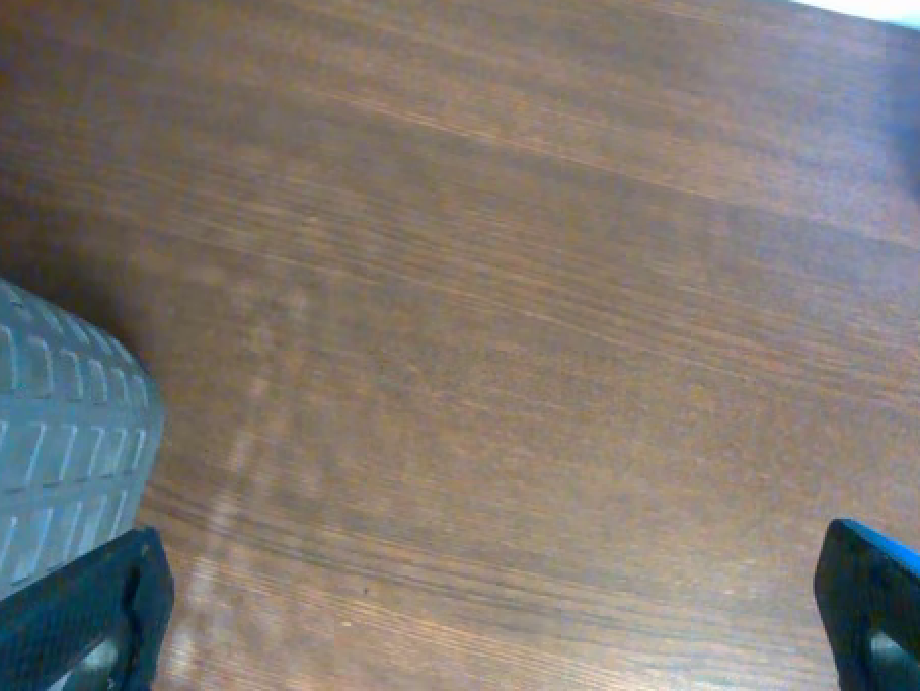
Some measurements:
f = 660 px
(1) What is the remaining forward travel for the fingers to reach the grey ribbed basket at (7, 408) (cm)? Reply in plain English.
Solution: Estimated 11.8 cm.
(2) Tell me whether the grey ribbed basket at (7, 408) is left or right of the end effector. Reply in plain English.
Solution: Left!
